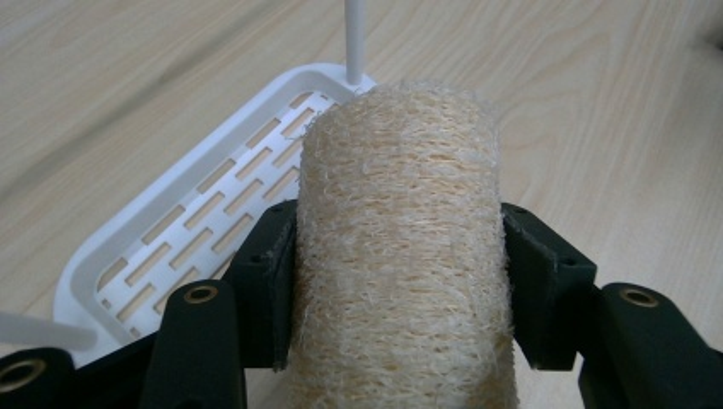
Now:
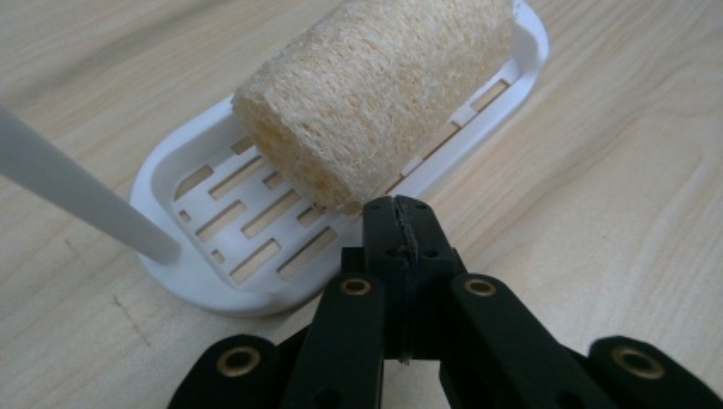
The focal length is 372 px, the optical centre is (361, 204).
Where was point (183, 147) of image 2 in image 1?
[95, 251]
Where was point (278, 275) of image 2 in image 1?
hidden
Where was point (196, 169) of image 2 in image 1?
[113, 263]
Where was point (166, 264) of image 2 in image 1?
[85, 351]
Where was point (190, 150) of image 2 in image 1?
[103, 251]
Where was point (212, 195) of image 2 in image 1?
[128, 282]
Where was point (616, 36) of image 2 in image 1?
[461, 88]
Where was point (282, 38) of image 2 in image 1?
[180, 136]
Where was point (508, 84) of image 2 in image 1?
hidden
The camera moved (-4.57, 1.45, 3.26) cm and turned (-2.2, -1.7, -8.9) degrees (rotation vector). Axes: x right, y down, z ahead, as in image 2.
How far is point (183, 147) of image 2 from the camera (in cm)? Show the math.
Match in image 1: (95, 251)
Lens distortion: small
Without the rotation = (95, 251) rotated by (2.2, 1.7, 8.9) degrees = (109, 196)
Disparity in x = 109 - 183 = -74 px
Pixels from centre = 109 - 361 = -252 px
Depth = (focal length · move right - pixels from centre · move ahead) / disparity = (372 · (-4.57) - (-252) · 3.26) / (-74) = (-1700.04 - (-821.52)) / (-74) = -878.52 / (-74) = 11.9 cm
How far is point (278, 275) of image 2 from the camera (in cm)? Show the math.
Match in image 1: hidden, so can't triangulate
Estimated depth ≈ 11.5 cm
